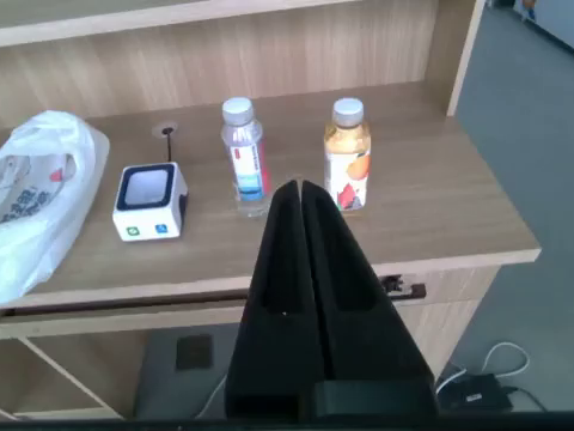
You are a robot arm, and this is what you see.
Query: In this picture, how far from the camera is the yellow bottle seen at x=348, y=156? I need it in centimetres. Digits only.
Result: 54.5
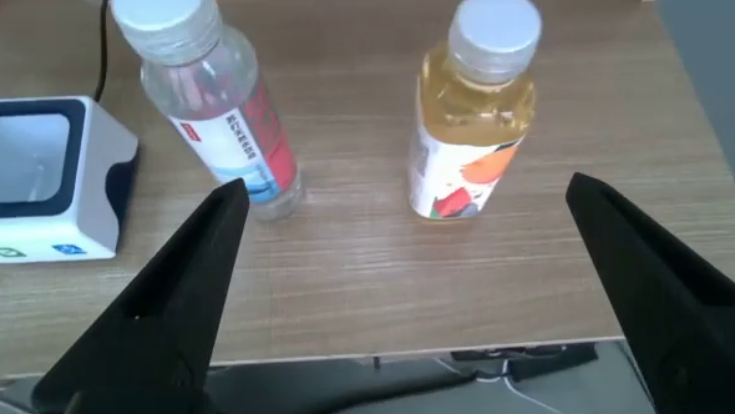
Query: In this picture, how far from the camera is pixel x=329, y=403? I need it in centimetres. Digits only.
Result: 91.9
